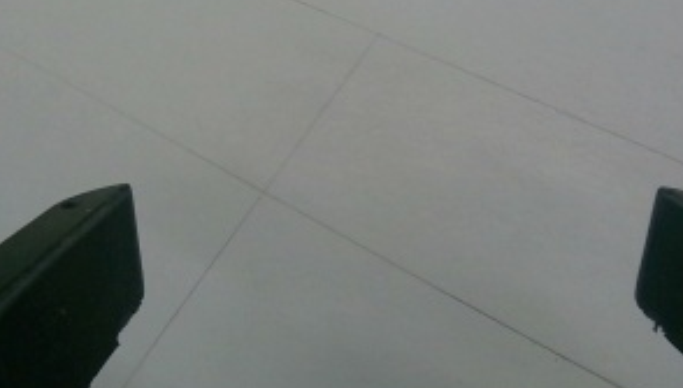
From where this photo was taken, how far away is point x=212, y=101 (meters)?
0.221
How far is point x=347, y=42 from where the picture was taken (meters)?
0.231
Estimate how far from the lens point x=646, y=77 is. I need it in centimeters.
21.6
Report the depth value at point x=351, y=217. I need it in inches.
7.7
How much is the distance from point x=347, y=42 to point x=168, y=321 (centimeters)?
14.1
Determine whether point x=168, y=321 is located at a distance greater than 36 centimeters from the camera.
No
